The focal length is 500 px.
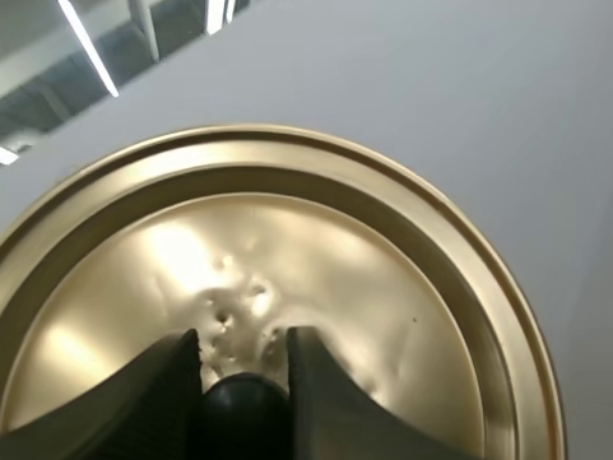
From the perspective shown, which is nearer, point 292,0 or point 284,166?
point 284,166

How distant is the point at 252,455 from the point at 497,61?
488 millimetres

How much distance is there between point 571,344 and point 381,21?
387mm

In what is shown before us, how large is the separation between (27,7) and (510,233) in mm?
2839

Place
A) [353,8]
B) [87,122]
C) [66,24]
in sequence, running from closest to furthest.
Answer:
[87,122] < [353,8] < [66,24]

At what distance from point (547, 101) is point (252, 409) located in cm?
50.6

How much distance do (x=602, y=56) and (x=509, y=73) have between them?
0.379ft

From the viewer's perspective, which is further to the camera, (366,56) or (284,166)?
(366,56)

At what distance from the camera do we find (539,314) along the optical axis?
514 mm

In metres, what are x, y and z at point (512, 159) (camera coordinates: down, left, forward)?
(-0.071, -0.208, 0.502)

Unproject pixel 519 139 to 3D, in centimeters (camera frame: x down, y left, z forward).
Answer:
(-9.2, -21.6, 50.3)

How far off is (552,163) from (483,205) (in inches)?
3.59

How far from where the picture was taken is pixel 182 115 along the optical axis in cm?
42.6

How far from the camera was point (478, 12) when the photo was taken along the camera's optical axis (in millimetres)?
492

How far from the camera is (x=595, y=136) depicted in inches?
20.64

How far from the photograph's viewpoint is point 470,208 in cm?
49.2

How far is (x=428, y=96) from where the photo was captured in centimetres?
48.0

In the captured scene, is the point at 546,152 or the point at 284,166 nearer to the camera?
the point at 284,166

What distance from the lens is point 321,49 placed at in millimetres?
456

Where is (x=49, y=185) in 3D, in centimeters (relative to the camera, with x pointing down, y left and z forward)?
(-3.7, 21.1, 40.3)

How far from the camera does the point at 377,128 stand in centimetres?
46.8

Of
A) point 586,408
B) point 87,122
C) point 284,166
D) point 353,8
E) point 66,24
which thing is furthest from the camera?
point 66,24

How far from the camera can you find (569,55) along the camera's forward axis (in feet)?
1.69
